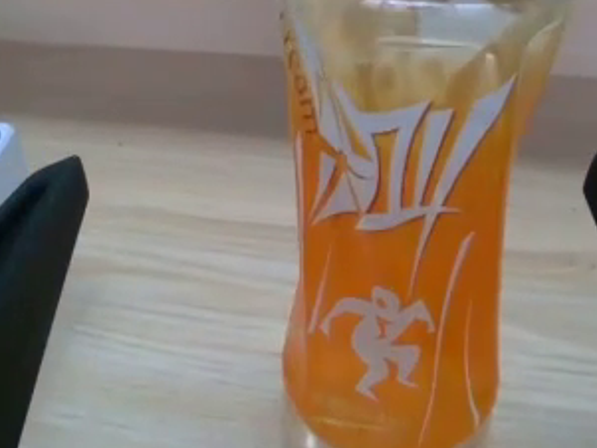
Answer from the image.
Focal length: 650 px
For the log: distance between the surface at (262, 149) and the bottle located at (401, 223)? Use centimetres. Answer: Estimated: 25.9 cm.
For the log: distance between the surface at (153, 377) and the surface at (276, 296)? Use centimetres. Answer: Estimated: 6.5 cm.
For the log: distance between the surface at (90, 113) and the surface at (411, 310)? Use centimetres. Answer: Estimated: 34.4 cm.
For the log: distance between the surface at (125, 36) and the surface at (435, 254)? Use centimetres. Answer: Estimated: 45.1 cm.
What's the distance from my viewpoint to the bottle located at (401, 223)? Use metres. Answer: Approximately 0.145 m.
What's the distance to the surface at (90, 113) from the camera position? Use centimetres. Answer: The depth is 44.2 cm.
